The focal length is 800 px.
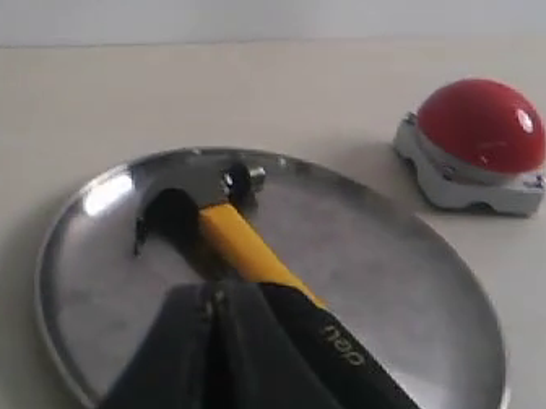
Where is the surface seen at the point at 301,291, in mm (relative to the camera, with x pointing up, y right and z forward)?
(-46, 15, 438)

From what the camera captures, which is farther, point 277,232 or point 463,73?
point 463,73

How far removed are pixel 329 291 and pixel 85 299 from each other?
0.465ft

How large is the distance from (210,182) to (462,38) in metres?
0.419

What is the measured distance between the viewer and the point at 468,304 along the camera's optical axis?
1.592 ft

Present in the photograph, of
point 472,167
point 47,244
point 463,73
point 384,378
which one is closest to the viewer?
point 384,378

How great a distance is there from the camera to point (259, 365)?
0.093m

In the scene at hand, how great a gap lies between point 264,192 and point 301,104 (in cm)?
13.6

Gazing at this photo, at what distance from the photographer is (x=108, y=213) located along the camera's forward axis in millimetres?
479

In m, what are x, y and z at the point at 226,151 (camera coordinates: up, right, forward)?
(0.036, -0.032, 0.546)

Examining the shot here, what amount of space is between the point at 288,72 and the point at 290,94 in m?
0.039

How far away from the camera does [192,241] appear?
0.487m

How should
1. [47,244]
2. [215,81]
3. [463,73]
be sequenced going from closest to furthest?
[47,244], [215,81], [463,73]

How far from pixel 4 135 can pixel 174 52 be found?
0.193m

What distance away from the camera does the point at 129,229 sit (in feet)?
1.568

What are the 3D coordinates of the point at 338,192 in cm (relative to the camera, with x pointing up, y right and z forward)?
(0.9, 4.5, 55.2)

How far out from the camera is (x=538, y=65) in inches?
31.35

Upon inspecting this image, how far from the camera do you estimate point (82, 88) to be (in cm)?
60.1

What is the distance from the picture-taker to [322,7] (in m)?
0.725

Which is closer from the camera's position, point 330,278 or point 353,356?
point 353,356

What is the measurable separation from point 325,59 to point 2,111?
301 mm

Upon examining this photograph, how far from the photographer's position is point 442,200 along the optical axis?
55.4 centimetres

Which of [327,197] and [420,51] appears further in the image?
[420,51]
